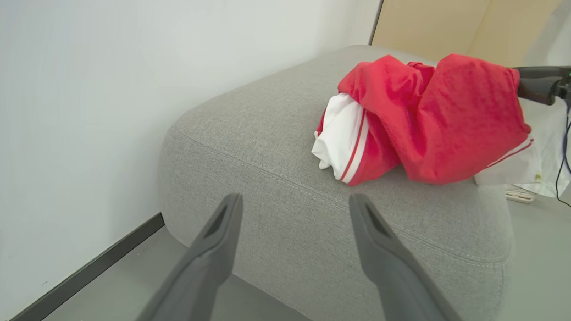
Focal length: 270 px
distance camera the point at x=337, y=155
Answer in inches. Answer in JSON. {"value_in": 12.4}
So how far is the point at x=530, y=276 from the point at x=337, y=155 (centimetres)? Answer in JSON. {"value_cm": 72.4}
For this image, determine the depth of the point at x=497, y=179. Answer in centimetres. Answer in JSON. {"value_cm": 30.4}
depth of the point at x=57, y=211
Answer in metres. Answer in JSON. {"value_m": 0.424}
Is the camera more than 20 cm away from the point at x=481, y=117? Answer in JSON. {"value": true}
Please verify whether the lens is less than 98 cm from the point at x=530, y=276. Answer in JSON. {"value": true}
